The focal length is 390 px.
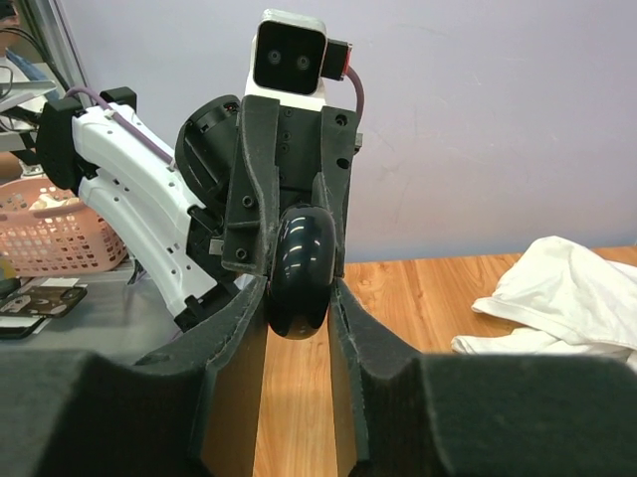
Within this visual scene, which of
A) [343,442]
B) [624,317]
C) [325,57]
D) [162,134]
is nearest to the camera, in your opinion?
[343,442]

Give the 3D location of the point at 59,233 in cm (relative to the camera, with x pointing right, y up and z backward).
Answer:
(-51.0, 0.6, -76.2)

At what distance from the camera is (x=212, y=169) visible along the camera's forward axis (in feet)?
1.00

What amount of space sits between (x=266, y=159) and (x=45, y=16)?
62.9 centimetres

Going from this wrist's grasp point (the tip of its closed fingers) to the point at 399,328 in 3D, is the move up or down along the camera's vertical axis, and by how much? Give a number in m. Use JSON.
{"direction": "down", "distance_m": 0.124}

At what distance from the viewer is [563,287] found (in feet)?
1.87

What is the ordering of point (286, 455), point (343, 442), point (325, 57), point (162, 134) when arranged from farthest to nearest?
point (162, 134) > point (286, 455) > point (325, 57) > point (343, 442)

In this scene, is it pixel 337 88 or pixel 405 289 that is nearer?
pixel 337 88

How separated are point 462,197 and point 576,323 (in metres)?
0.29

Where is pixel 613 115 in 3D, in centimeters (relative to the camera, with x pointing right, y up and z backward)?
(50.2, 20.3, -64.5)

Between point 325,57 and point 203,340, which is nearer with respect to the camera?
point 203,340

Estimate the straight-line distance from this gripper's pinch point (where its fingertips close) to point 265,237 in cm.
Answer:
2.7

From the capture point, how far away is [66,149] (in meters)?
0.41

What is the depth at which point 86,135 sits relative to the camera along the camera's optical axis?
393 millimetres

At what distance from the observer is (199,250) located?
35.9cm

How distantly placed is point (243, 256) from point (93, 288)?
708mm

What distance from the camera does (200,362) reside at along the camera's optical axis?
0.07 metres

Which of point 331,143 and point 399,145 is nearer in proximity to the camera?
point 331,143

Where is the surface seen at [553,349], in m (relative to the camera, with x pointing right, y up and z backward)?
(0.318, -0.151, -0.511)

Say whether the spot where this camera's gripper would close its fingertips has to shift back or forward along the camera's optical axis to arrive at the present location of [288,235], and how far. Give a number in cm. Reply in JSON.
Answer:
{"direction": "back", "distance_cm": 2.4}

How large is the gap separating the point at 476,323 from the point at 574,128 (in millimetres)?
382

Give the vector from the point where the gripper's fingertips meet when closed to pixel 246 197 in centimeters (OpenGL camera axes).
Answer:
(-3.2, 4.1, -6.6)

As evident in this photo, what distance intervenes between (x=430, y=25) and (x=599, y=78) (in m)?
0.29

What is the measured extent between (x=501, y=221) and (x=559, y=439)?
0.80 meters

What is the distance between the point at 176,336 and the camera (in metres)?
0.63

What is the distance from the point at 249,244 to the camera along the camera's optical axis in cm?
21.3

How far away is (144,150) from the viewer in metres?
0.39
